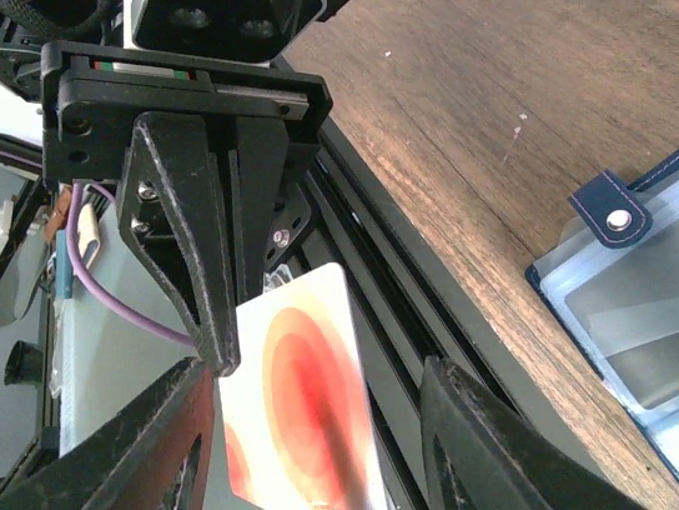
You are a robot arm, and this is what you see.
The approach depth from the fingertips to the white credit card is about 1.0 centimeters.
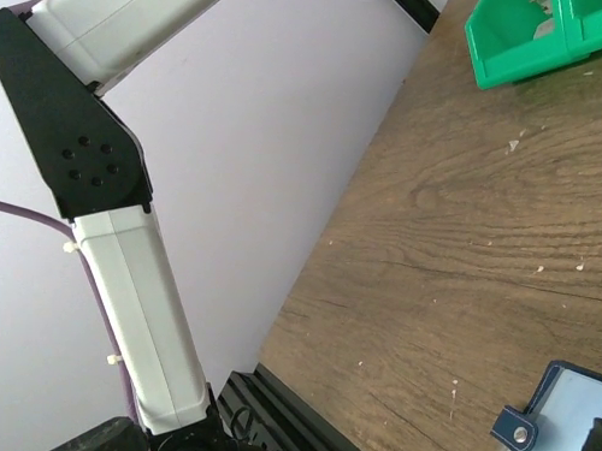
The approach depth from the fingertips to the green bin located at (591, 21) is about 36.5 centimeters.
